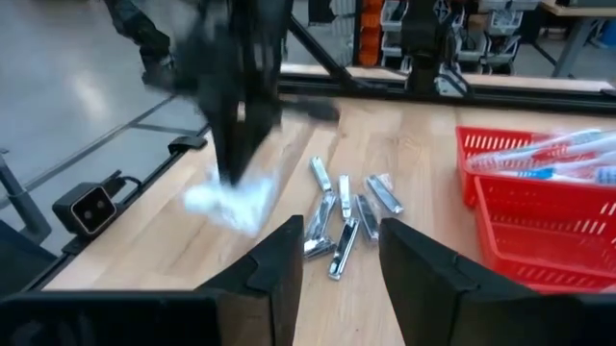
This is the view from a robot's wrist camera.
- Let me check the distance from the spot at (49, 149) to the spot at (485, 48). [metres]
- 2.84 meters
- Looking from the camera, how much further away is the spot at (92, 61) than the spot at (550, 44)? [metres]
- 0.64 meters
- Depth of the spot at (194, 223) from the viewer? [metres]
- 0.37 meters
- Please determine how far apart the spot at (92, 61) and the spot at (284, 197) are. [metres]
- 3.99 meters
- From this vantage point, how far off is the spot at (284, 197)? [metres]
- 0.40 meters
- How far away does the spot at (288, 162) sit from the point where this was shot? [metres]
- 0.46 meters
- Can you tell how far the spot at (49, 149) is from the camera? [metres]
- 2.02 meters
